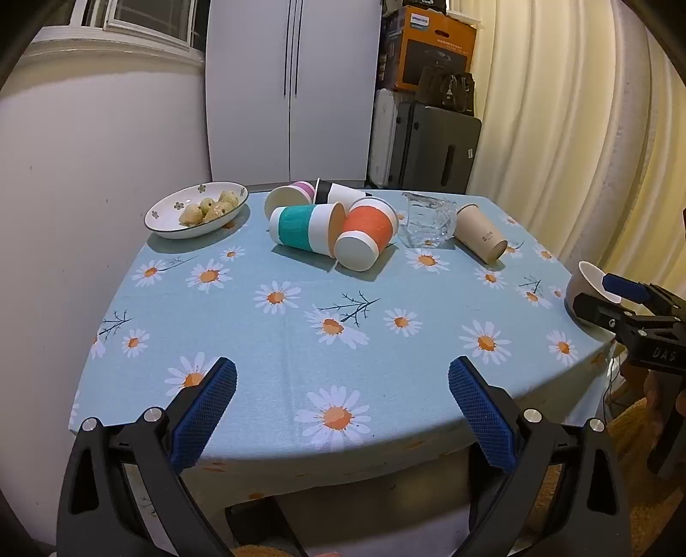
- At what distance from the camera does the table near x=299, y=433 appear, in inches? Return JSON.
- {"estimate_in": 7.3}
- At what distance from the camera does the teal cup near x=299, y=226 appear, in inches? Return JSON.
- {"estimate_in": 12.9}
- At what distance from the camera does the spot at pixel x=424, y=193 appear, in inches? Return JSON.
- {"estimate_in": 23.2}
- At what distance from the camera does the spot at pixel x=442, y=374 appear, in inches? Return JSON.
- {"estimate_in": 9.2}
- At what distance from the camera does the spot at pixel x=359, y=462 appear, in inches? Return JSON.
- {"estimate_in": 7.8}
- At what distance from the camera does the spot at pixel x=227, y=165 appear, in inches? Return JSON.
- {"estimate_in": 54.9}
